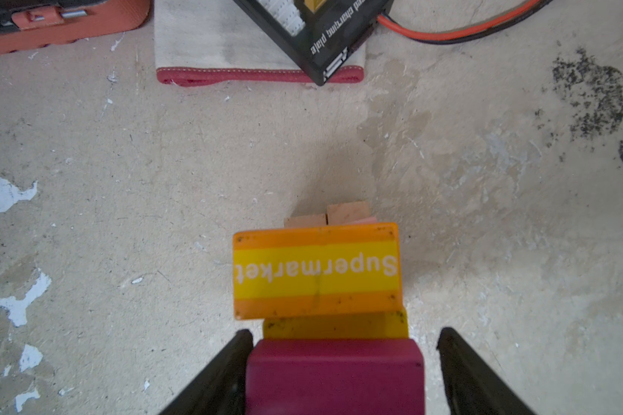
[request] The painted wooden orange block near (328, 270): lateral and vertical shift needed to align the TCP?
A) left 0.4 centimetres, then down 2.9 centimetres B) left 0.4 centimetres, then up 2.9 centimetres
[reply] B
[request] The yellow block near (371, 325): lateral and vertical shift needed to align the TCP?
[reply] Right 1.0 centimetres, then up 1.2 centimetres
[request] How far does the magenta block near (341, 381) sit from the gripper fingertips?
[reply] 2.0 centimetres
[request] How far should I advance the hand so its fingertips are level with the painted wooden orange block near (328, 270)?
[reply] 0.6 centimetres
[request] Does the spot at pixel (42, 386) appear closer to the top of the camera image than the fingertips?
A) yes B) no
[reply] B
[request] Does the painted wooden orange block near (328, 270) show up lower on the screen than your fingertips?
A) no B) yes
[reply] A
